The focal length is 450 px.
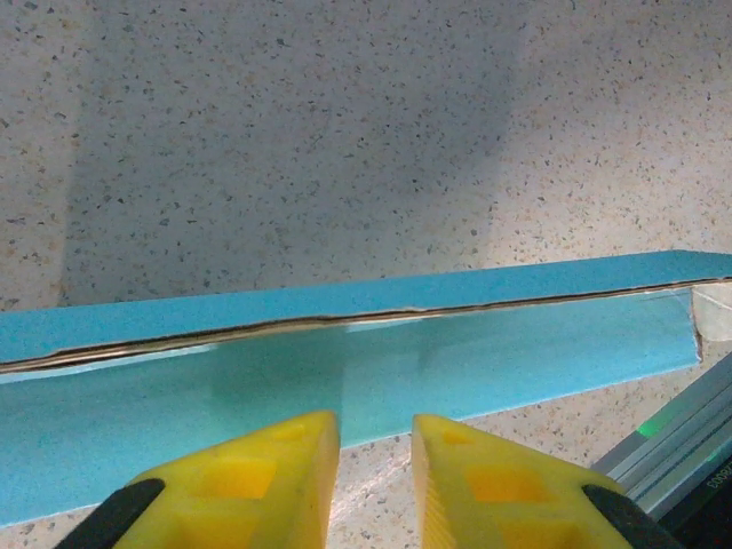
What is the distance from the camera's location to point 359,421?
0.10 m

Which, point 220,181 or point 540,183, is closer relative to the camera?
point 220,181

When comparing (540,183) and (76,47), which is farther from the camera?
(540,183)

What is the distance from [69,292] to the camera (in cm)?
19.5

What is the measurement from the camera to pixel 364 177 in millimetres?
236

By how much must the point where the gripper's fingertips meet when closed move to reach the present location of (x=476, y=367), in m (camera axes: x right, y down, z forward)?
(0.025, -0.012, 0.012)

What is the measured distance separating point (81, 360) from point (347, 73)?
0.21m

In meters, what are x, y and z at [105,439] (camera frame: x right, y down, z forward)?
(-0.047, 0.030, 0.080)

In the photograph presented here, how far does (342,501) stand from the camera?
0.22 m

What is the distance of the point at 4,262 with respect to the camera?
19.0cm

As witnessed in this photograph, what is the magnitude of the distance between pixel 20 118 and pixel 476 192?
225 millimetres

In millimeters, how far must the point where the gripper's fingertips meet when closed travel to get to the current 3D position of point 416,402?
14

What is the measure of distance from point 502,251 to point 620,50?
0.542ft

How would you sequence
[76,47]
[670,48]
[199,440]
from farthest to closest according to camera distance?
[670,48]
[76,47]
[199,440]

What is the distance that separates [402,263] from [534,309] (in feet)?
0.43

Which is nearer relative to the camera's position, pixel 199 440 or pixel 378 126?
pixel 199 440

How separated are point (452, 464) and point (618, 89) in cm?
30.5

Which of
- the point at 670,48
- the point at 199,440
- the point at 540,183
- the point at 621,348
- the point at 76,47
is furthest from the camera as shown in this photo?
the point at 670,48

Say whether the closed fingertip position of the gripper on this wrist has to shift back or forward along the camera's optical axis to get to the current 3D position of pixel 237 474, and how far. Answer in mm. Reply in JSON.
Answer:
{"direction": "back", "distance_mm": 22}

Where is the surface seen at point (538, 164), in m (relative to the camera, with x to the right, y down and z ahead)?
(0.103, -0.066, 0.265)

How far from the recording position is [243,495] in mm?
72

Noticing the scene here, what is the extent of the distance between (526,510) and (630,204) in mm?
279

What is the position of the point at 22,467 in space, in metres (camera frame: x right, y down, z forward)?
(-0.060, 0.034, 0.077)

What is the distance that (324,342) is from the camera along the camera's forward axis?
0.09 metres

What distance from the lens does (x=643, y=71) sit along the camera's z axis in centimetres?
29.4

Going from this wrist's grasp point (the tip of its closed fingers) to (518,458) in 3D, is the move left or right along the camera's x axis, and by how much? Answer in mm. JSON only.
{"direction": "right", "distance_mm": 23}

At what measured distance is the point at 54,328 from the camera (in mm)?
81
